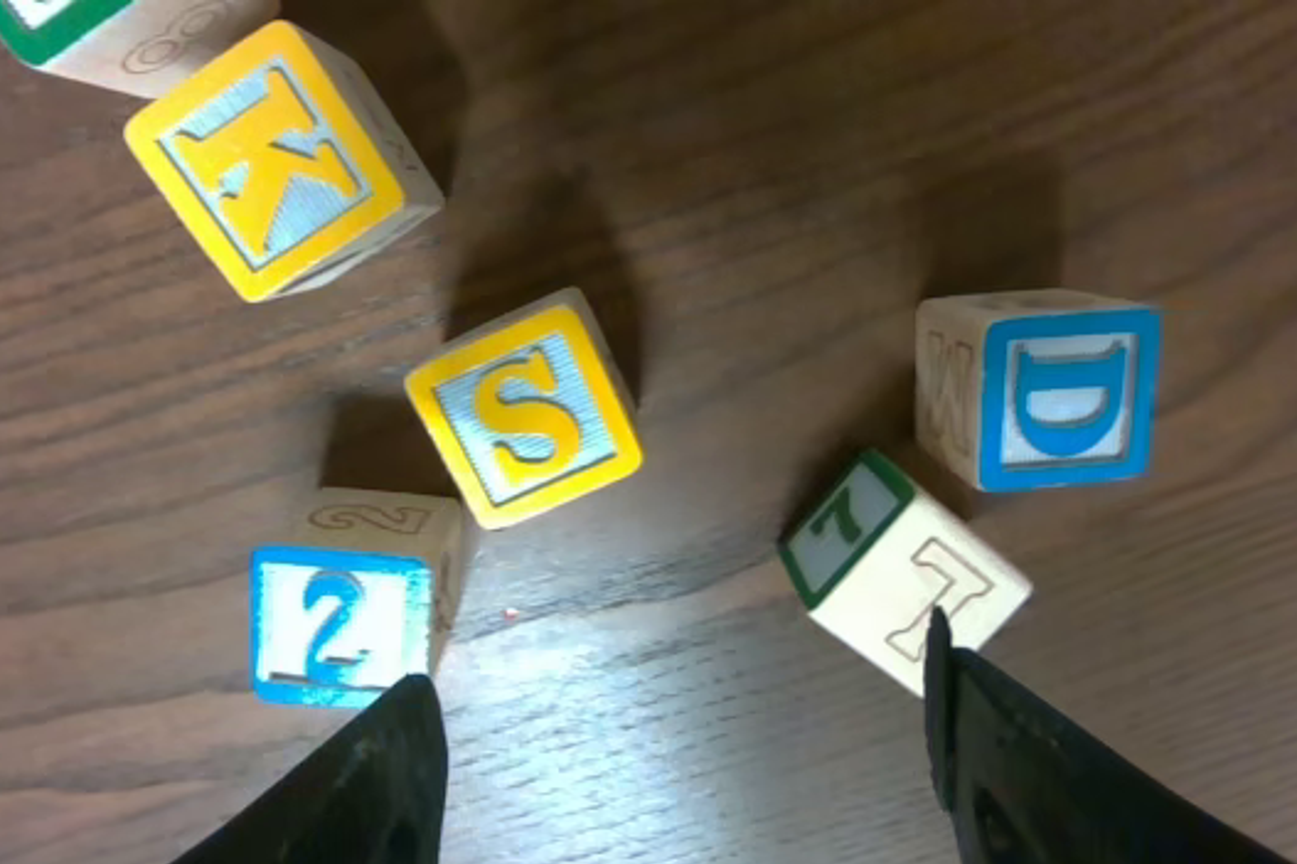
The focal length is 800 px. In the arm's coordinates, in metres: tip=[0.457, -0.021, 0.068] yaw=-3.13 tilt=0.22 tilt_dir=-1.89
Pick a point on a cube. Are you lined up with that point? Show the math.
Cube: at (520, 392)
Going straight down, the gripper lands at: (644, 528)
Error right in the image: about -0.022 m
Error up in the image: about 0.034 m
Image right, in the arm's axes = (cos(yaw), sin(yaw)) = (cos(-3.13), sin(-3.13)) = (-1.000, -0.012)
Image up, in the arm's axes = (-sin(yaw), cos(yaw)) = (0.012, -1.000)
Move = error right * image right + error up * image up = -0.022 * (-1.000, -0.012) + 0.034 * (0.012, -1.000) = (0.022, -0.034) m
New position = tip + move = (0.457, -0.021) + (0.022, -0.034) = (0.479, -0.055) m
Length of the move = sqrt(0.022^2 + (-0.034)^2) = 0.040 m
Lined up (within 0.02 m)? 0.040 >= 0.02, so no
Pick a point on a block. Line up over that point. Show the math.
Block: at (1034, 358)
Going straight down, the gripper lands at: (644, 528)
Error right in the image: about 0.063 m
Error up in the image: about 0.040 m
Image right, in the arm's axes = (cos(yaw), sin(yaw)) = (cos(-3.13), sin(-3.13)) = (-1.000, -0.012)
Image up, in the arm's axes = (-sin(yaw), cos(yaw)) = (0.012, -1.000)
Move = error right * image right + error up * image up = 0.063 * (-1.000, -0.012) + 0.040 * (0.012, -1.000) = (-0.063, -0.041) m
New position = tip + move = (0.457, -0.021) + (-0.063, -0.041) = (0.394, -0.062) m
Length of the move = sqrt((-0.063)^2 + (-0.041)^2) = 0.075 m
Lined up to begin with (within 0.02 m)? 0.075 >= 0.02, so no
